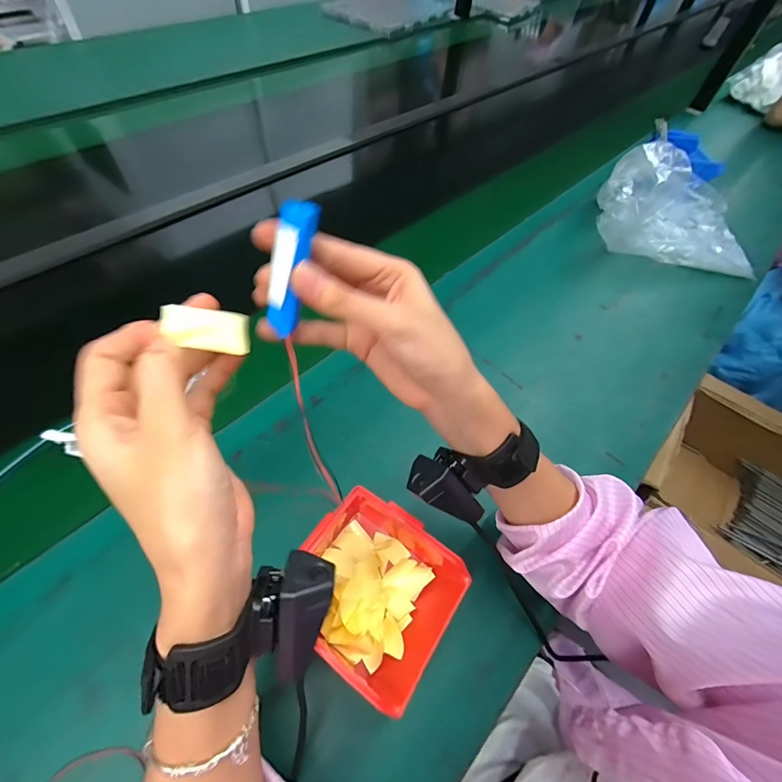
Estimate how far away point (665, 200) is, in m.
0.630
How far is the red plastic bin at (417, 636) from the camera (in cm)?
34.3
